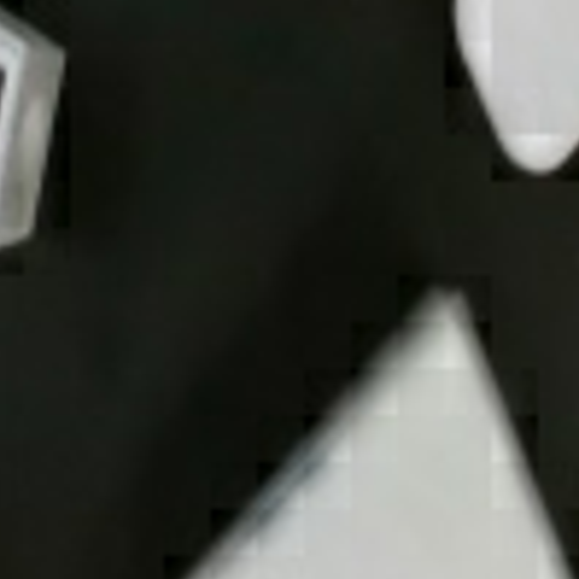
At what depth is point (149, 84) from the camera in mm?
244

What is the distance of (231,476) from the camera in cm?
24.8

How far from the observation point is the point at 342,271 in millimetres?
242

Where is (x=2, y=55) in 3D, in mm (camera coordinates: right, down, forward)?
(-68, -31, 217)

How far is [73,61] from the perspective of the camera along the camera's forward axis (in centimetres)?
24.5

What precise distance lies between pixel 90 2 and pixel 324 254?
7.3 centimetres

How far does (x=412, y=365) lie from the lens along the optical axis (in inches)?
9.29

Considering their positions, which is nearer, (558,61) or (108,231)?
(558,61)

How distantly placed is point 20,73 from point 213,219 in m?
0.055

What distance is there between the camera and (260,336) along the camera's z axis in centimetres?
24.5

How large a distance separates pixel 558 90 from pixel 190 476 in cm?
11.0

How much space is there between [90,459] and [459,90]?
0.113 m

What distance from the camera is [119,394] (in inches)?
9.81

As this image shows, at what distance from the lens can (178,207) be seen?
0.804ft

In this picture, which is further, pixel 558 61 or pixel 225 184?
pixel 225 184

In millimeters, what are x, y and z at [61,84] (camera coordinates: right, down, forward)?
(-61, -31, 246)

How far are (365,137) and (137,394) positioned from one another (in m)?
0.072

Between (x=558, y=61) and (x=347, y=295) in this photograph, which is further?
(x=347, y=295)

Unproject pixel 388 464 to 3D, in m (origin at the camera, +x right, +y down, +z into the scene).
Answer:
(0.025, 0.025, 0.233)

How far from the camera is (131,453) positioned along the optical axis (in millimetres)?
250
